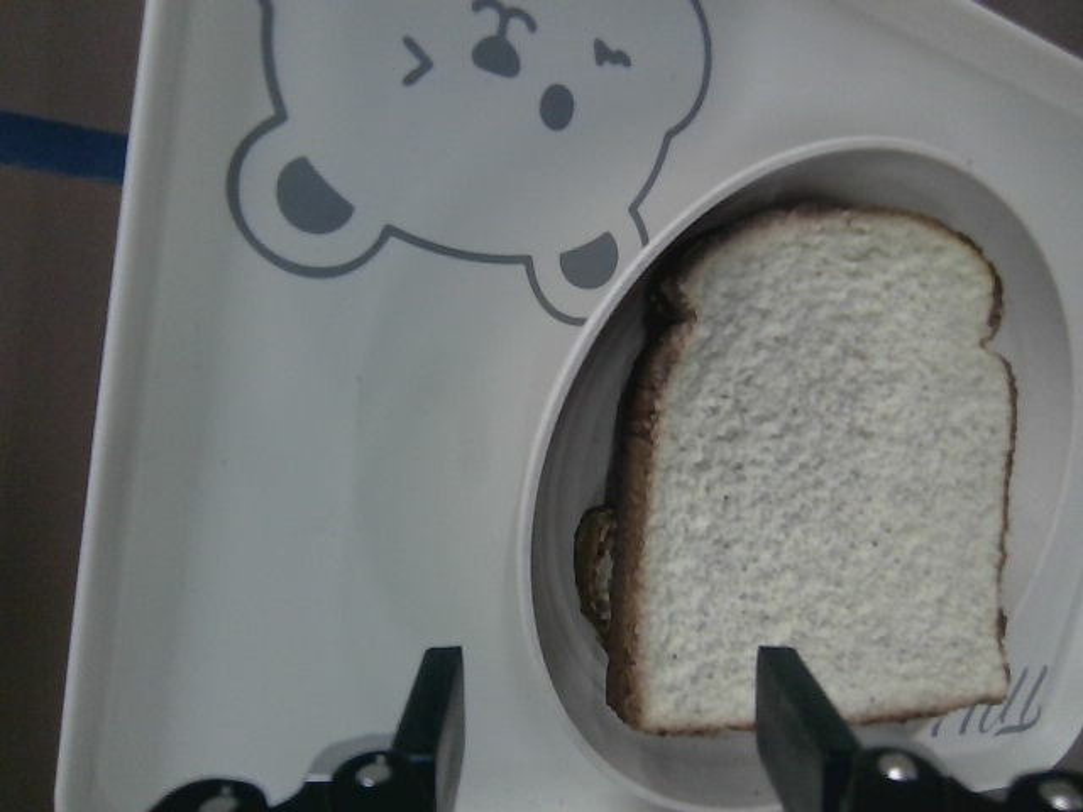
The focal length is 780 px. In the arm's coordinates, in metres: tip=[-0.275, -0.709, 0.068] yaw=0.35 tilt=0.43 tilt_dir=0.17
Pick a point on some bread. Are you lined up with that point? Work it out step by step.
Bread: pixel (830, 489)
Going straight down, the gripper lands at: (503, 584)
Gap right in the image ≈ 0.088 m
Gap up in the image ≈ 0.021 m
Image right, in the arm's axes = (cos(yaw), sin(yaw)) = (cos(0.35), sin(0.35)) = (0.939, 0.343)
Image up, in the arm's axes = (-sin(yaw), cos(yaw)) = (-0.343, 0.939)
Move = gap right × image right + gap up × image up = 0.088 × (0.939, 0.343) + 0.021 × (-0.343, 0.939) = (0.075, 0.050) m
Target = tip + move = (-0.275, -0.709) + (0.075, 0.050) = (-0.200, -0.659) m
Length of the move = √(0.075² + 0.050²) = 0.090 m
Lined up (within 0.02 m)? 0.090 ≥ 0.02, so no
